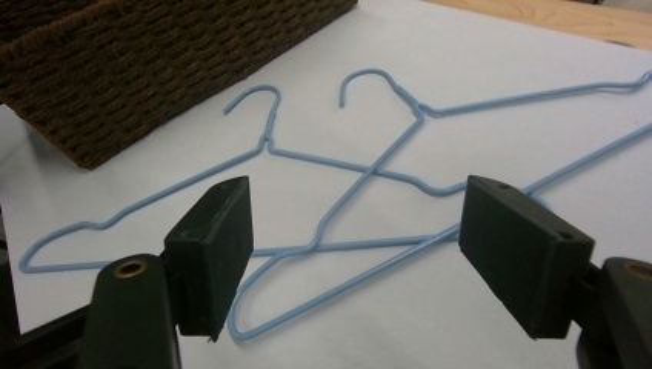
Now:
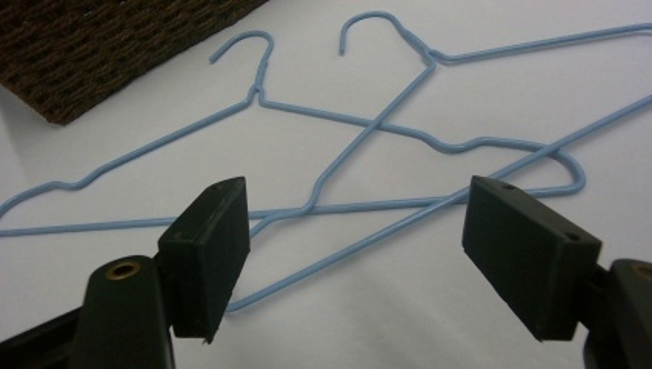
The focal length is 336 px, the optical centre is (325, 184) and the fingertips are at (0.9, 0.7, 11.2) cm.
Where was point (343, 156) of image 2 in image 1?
[343, 199]
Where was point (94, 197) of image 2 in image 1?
[118, 236]
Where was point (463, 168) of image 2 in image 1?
[450, 209]
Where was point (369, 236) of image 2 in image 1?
[368, 270]
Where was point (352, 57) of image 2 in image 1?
[351, 110]
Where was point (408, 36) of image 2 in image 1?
[400, 91]
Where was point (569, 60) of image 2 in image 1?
[541, 113]
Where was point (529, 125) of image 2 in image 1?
[507, 170]
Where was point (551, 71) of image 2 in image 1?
[525, 122]
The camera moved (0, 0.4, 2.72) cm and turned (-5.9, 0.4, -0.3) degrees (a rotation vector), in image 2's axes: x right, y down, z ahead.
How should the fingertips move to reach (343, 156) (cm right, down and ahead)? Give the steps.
In image 1: (343, 199)
Lens distortion: small
Without the rotation = (343, 199) rotated by (5.9, -0.4, 0.3) degrees = (341, 164)
Parallax in y = 164 − 156 = 8 px, too small to triangulate
Depth by eye ≈ 21.7 cm
Right of the camera = (x − centre x) × depth ÷ focal length = (343 − 325) × 21.7 ÷ 336 = 1.2 cm
Down from the camera = (y − centre y) × depth ÷ focal length = (156 − 184) × 21.7 ÷ 336 = -1.8 cm
From the fingertips = (right, down, depth) − fingertips = (1.2, -1.8, 21.7) − (0.9, 0.7, 11.2) = (0.3, -2.5, 10.5) cm
If I closed now, would that point be between the fingertips? no
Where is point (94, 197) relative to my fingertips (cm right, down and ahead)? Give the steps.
In image 1: (118, 236)
Lens distortion: small
Without the rotation = (118, 236) rotated by (5.9, -0.4, 0.3) degrees = (117, 200)
Parallax in x = 117 − 94 = 23 px
Pixels from centre = 117 − 325 = -208 px
Depth = (focal length × move right − pixels from centre × move ahead) ÷ parallax = (336 × 0 − (-208) × 2.72) ÷ 23 = (0 − (-565.76)) ÷ 23 = 565.76 ÷ 23 = 24.6 cm
Right of the camera ≈ -17.1 cm
Down from the camera ≈ 1.0 cm
From the fingertips = (right, down, depth) − fingertips = (-17.1, 1.0, 24.6) − (0.9, 0.7, 11.2) = (-18.0, 0.3, 13.4) cm
If I closed now, would that point be between the fingertips? no
